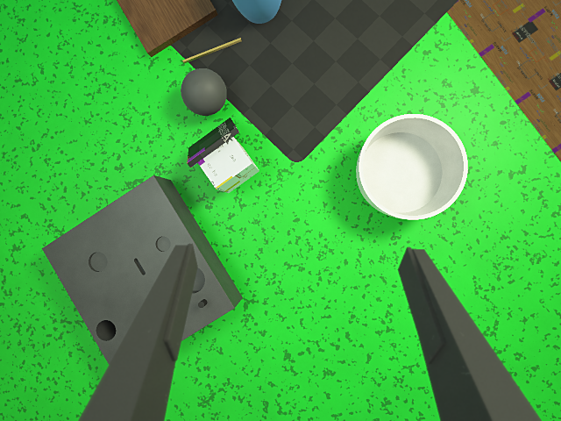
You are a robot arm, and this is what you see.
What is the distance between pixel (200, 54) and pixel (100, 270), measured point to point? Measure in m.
approx. 0.306 metres
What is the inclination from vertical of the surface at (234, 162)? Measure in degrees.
approx. 90°
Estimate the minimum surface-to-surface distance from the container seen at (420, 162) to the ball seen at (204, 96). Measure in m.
approx. 0.180 metres
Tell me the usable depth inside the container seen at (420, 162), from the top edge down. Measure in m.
approx. 0.050 metres
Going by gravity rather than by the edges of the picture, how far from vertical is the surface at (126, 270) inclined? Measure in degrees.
approx. 90°
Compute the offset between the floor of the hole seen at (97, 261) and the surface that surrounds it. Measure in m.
approx. 0.004 metres
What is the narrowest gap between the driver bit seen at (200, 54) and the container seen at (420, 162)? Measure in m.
approx. 0.215 metres
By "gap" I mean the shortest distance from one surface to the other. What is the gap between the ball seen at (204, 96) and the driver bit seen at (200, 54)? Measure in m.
approx. 0.036 metres
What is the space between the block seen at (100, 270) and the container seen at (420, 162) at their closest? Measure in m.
approx. 0.198 metres
